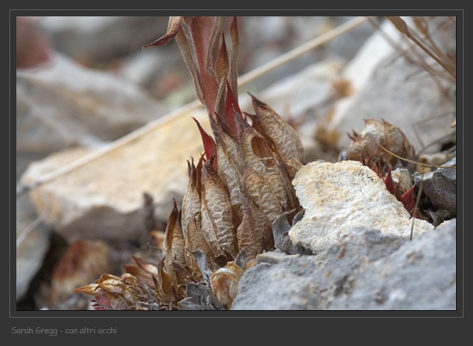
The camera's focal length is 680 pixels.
Which of the dried plant @ (x=220, y=183) and the dry grass blade @ (x=195, y=105) is the camera farther from? Answer in a sentence.

From the camera's viewpoint, the farther of the dried plant @ (x=220, y=183) and the dry grass blade @ (x=195, y=105) is the dry grass blade.

How far back from the lens is the pale rock @ (x=119, y=181)? (Unit: cm) Answer in a sentence.

The z-distance from the camera to the pale rock @ (x=119, y=181) is 18.0 centimetres.

